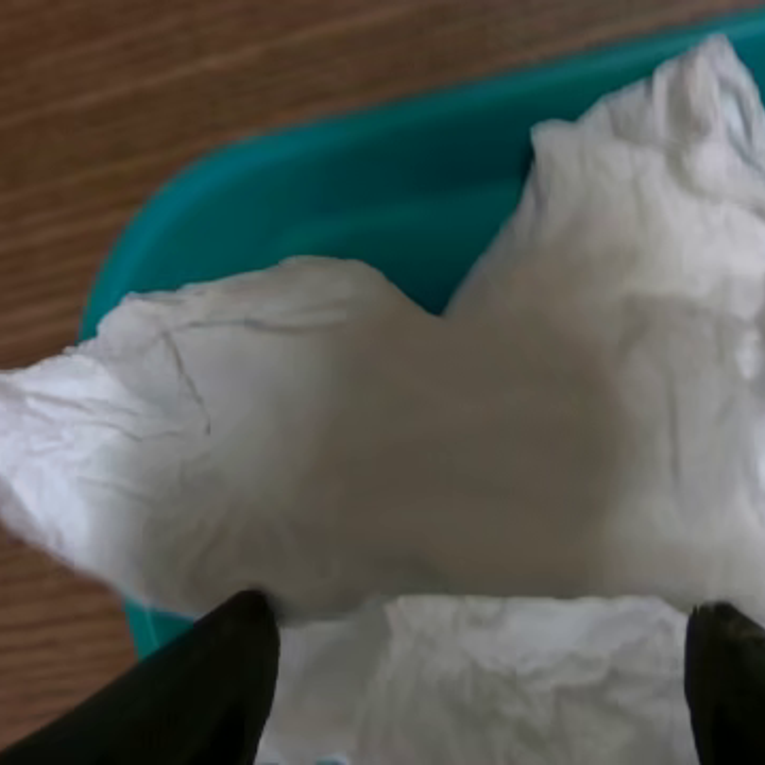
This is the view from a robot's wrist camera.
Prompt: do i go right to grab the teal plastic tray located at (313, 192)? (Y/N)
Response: N.

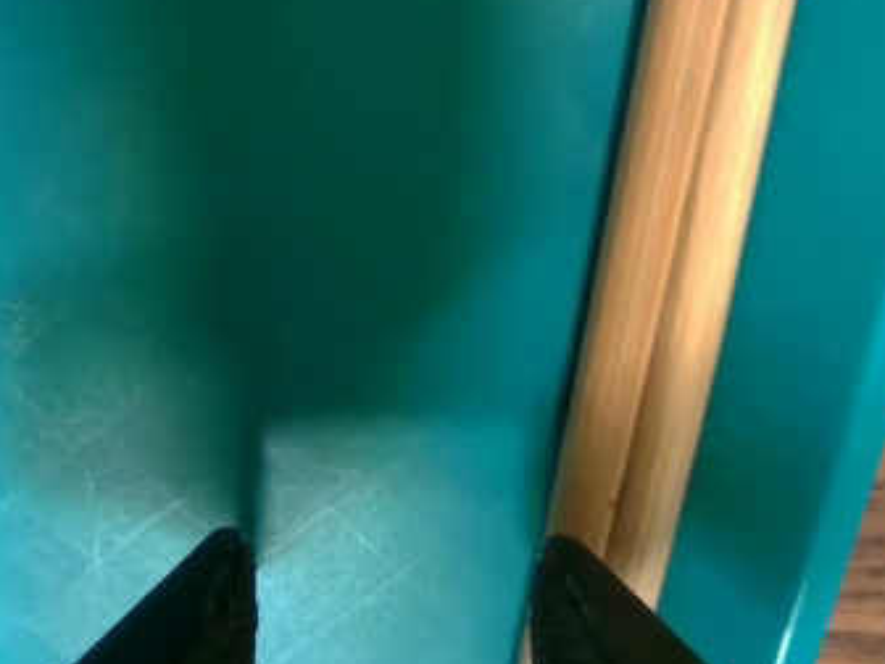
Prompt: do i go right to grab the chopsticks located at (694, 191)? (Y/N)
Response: Y.

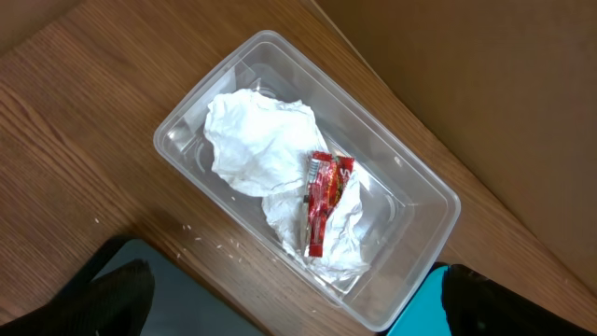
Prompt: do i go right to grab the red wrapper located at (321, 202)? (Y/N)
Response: Y.

